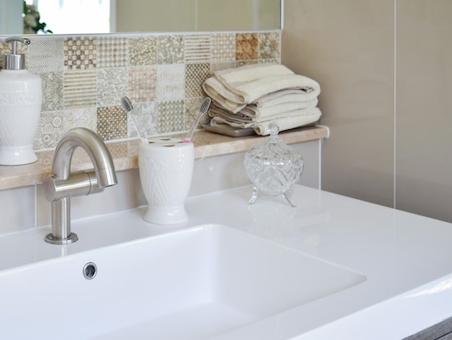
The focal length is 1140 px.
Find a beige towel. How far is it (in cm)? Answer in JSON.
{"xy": [258, 90], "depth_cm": 175.5}
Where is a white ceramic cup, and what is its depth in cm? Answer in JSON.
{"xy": [166, 179], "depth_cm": 158.0}
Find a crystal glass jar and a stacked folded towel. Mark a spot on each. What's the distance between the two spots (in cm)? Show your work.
Crystal glass jar: pixel (274, 167), depth ≈ 167.2 cm
Stacked folded towel: pixel (262, 98), depth ≈ 176.9 cm
Difference across the image ≈ 10.5 cm
Depth difference = 176.9 − 167.2 = 9.7 cm
Total distance = √(difference across the image² + depth difference²) = √(10.5² + 9.7²) = 14.3 cm
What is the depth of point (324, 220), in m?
1.624
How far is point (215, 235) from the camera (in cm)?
159.7
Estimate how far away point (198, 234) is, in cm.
158.7
